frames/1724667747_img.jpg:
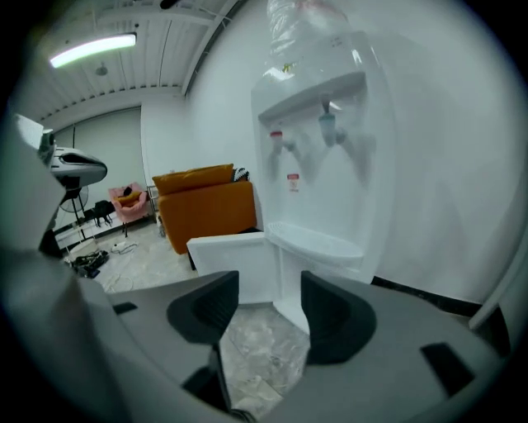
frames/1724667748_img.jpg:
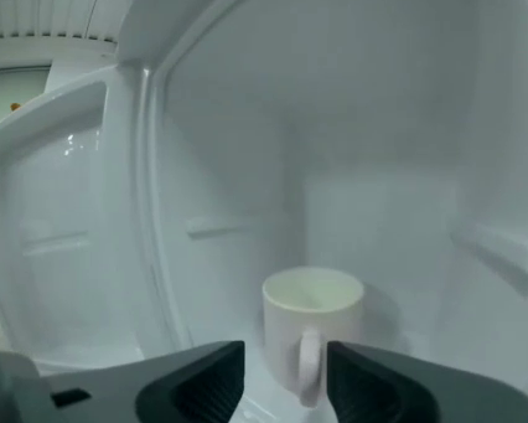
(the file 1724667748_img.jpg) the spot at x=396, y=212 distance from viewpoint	161 mm.
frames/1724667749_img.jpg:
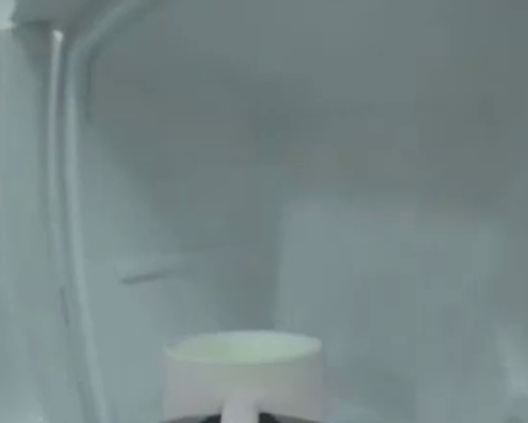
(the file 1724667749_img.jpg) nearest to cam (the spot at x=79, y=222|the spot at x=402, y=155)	The spot at x=79, y=222.
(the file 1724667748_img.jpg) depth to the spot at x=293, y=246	226 mm.
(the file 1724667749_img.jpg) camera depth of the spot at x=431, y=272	190 mm.
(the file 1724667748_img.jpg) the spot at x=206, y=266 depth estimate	173 mm.
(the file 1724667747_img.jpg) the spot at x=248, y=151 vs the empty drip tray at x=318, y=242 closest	The empty drip tray at x=318, y=242.
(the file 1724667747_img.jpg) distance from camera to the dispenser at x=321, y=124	156 mm.
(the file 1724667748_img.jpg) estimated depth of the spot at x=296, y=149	229 mm.
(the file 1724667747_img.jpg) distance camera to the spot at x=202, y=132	1565 mm.
